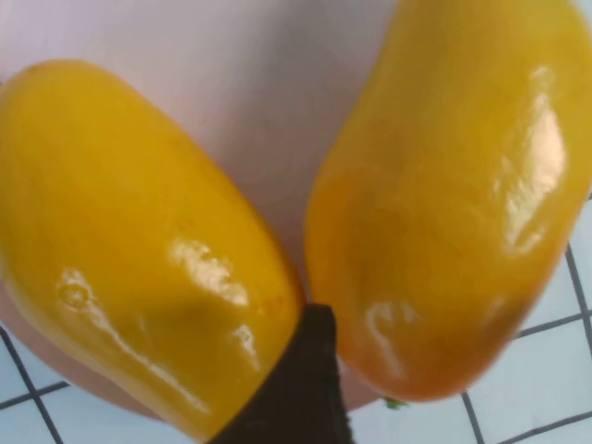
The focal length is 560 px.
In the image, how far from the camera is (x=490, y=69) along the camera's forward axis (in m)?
0.126

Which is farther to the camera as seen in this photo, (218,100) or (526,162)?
(218,100)

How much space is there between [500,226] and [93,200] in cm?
9.5

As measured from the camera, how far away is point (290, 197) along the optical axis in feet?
0.637

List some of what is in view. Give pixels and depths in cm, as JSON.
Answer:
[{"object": "held mango", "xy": [445, 185], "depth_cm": 12.9}, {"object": "free mango", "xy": [137, 250], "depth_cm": 13.7}]

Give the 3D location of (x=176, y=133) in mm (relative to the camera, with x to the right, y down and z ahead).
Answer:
(-33, -24, 155)

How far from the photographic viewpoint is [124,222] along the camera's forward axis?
136 mm

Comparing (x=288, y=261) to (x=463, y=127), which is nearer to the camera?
(x=463, y=127)

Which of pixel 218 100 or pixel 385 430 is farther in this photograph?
pixel 385 430

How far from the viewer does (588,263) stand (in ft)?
0.658

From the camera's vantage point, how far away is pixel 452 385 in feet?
0.470

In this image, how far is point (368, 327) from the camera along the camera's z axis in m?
0.140

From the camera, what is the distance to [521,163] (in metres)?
0.126

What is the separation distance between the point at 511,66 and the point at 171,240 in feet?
0.289

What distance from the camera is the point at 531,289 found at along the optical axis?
136 millimetres

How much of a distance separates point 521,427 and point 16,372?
188 millimetres

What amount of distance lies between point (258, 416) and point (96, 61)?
153 mm

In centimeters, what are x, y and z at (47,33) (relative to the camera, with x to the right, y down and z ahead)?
(-8.0, -6.1, 18.3)
